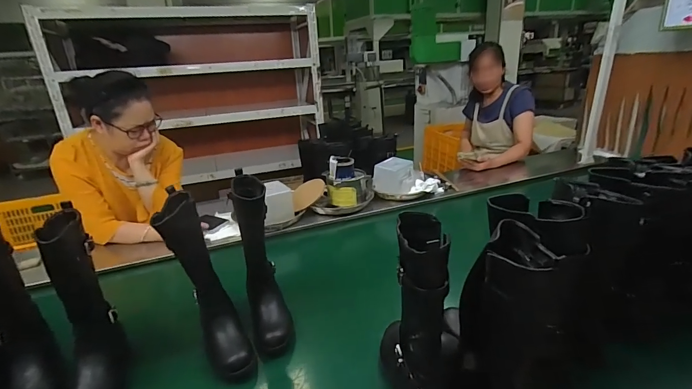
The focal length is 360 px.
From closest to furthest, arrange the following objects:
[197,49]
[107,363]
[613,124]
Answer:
[107,363] < [613,124] < [197,49]

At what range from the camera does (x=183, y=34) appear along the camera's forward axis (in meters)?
2.191

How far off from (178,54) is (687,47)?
8.200ft

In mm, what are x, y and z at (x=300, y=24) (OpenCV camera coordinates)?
(-330, -1248, 2614)

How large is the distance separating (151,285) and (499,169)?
1.480 metres

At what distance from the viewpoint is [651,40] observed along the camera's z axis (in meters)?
1.399

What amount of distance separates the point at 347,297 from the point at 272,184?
0.568 m

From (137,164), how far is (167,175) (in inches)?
5.81

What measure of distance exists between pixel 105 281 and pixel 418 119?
2278 millimetres

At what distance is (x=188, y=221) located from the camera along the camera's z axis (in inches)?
25.10

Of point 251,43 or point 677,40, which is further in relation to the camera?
point 251,43

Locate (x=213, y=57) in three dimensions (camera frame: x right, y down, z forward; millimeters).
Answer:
(-878, -907, 2367)

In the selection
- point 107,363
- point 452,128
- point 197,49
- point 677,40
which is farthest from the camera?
point 452,128

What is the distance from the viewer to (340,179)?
4.050 feet

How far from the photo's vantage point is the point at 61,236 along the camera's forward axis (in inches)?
21.42

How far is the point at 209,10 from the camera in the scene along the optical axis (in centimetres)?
221.7

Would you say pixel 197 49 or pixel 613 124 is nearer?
pixel 613 124

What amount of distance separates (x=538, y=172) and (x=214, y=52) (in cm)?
210.7

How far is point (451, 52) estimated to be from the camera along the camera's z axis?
94.52 inches

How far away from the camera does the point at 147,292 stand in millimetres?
1157

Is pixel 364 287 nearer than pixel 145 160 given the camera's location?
No

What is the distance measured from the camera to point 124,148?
3.663 ft

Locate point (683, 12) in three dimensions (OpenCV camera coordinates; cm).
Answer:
(111.8, -60.3, 118.5)
